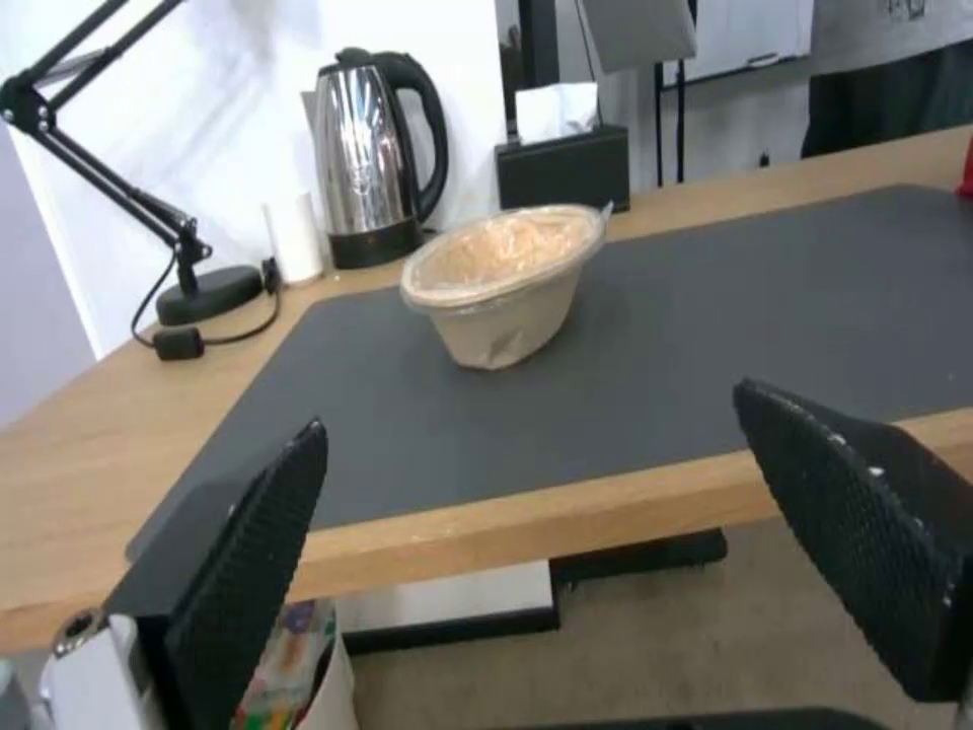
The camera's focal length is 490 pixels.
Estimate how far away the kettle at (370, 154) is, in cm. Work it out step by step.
Real size ≈ 19.9 cm
Endpoints: (316, 163), (446, 144)
Size in pixels = √((446 − 316)² + (163 − 144)²) = 131 px
Depth = focal length × real size ÷ size in pixels = 490 × 19.9 ÷ 131 = 74.4 cm
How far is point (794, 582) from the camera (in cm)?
122.6
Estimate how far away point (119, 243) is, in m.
0.90
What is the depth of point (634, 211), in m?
0.75
